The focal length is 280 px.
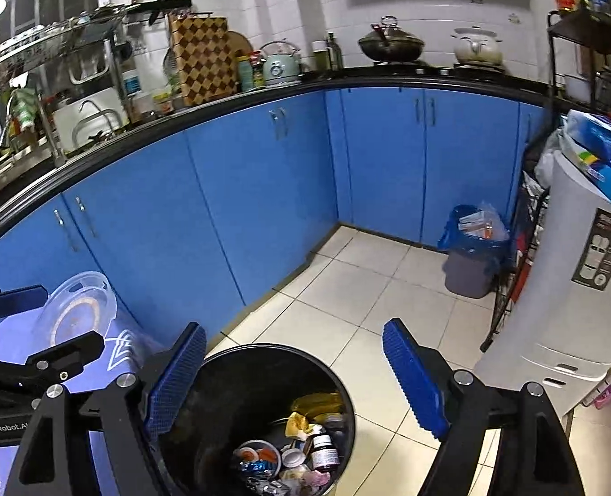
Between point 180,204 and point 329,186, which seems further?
point 329,186

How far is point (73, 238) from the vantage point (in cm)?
47.5

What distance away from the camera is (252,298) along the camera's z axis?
1.060 m

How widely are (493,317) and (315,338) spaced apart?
657 millimetres

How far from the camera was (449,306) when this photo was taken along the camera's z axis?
0.948 meters

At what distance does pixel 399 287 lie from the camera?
1079 mm

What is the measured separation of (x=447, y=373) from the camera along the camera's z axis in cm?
7.6

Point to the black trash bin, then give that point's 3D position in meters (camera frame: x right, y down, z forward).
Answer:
(205, 417), at (-0.143, 0.246, 0.326)

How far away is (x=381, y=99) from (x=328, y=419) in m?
1.079

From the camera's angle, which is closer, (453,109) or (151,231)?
(151,231)

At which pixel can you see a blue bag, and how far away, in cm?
(463, 242), 85.1 cm

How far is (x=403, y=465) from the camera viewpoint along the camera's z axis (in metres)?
0.521

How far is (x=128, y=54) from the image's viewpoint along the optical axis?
2.397 feet

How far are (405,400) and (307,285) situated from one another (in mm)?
631

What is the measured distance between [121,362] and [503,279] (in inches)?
46.09

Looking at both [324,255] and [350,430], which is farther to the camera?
[324,255]

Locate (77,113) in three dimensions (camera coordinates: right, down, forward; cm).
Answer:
(-83.4, -50.1, 66.2)

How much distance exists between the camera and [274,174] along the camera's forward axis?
3.183 feet

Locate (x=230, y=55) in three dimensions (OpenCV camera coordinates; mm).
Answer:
(-347, -927, 1055)

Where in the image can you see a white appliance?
(564,282)
